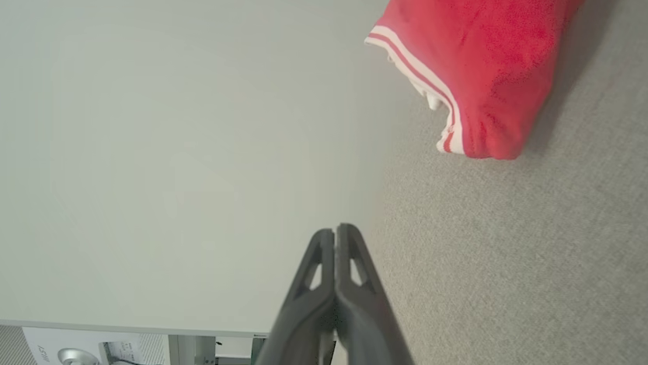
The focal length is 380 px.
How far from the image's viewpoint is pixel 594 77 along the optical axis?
0.521 feet

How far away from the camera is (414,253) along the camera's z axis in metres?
0.316

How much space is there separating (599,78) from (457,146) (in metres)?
0.068

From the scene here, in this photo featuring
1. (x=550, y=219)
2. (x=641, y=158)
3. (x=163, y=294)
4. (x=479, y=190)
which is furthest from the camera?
(x=163, y=294)

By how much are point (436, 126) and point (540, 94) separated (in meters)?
0.127

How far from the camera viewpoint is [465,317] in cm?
23.7

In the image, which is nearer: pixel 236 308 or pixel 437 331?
pixel 437 331

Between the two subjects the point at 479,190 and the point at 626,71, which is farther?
the point at 479,190

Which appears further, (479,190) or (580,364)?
(479,190)

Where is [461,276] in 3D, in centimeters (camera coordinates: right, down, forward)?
(8.8, 6.0, 24.5)

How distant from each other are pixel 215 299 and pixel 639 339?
836 mm

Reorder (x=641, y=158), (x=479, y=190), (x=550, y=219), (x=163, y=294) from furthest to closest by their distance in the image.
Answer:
1. (x=163, y=294)
2. (x=479, y=190)
3. (x=550, y=219)
4. (x=641, y=158)

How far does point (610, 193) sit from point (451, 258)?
122 mm

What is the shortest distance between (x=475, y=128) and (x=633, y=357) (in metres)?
0.113

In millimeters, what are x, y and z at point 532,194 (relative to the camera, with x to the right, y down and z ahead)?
(105, 6, 190)

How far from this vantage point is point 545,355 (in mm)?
176

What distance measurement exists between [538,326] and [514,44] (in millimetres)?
132

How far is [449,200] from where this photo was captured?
10.50 inches

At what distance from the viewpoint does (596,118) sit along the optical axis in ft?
0.515

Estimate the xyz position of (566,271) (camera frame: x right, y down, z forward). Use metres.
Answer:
(0.107, 0.039, 0.167)

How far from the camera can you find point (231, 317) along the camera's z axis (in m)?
0.906

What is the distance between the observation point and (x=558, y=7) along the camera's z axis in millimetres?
153

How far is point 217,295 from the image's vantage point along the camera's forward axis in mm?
861
